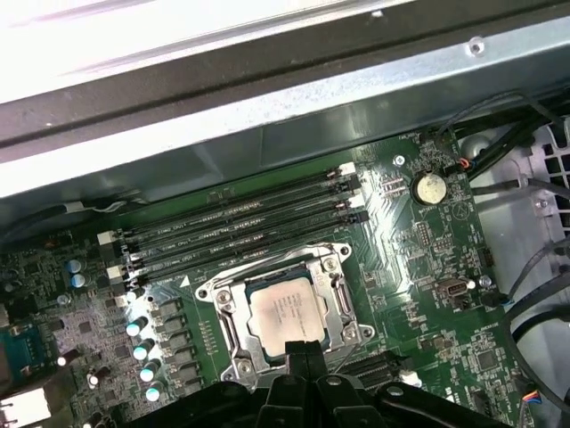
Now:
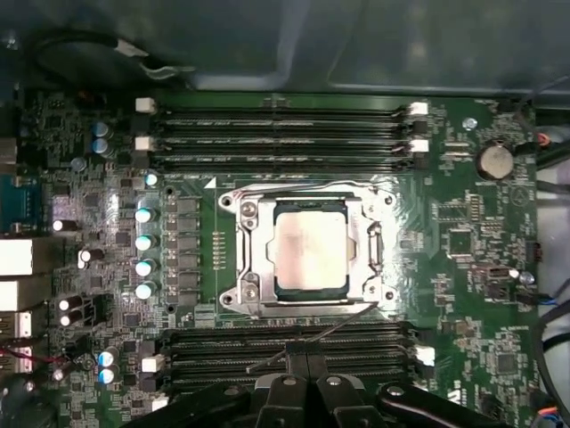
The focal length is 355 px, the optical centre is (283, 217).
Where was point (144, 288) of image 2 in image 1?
[152, 391]
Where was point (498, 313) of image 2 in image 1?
[468, 319]
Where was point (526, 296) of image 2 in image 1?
[488, 299]
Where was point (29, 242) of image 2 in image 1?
[41, 390]
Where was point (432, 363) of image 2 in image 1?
[419, 384]
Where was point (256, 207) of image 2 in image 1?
[229, 293]
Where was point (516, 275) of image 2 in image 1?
[473, 285]
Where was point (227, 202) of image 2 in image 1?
[203, 294]
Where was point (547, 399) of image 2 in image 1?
[528, 383]
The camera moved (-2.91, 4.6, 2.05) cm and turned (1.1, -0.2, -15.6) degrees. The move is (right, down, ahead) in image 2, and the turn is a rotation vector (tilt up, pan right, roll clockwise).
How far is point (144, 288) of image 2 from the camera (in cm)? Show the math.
In image 1: (152, 391)
Lens distortion: small
With the camera's turn undone = (152, 391) rotated by (-1.1, 0.2, 15.6) degrees = (109, 357)
Shift in y = 357 − 288 = 69 px
Pixels from centre = 357 − 217 = 140 px
Depth = (focal length × move down − pixels from centre × move ahead) ÷ shift = (355 × 4.6 − 140 × 2.05) ÷ 69 = (1633 − 287) ÷ 69 = 1346 ÷ 69 = 19.5 cm
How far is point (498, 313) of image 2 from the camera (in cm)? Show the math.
In image 1: (468, 319)
Lens distortion: small
With the camera's turn undone = (468, 319) rotated by (-1.1, 0.2, 15.6) degrees = (435, 373)
Shift in x = 435 − 498 = -63 px
Pixels from centre = 435 − 283 = 152 px
Depth = (focal length × move right − pixels from centre × move ahead) ÷ shift = (355 × (-2.91) − 152 × 2.05) ÷ (-63) = (-1033.05 − 311.6) ÷ (-63) = -1344.65 ÷ (-63) = 21.3 cm
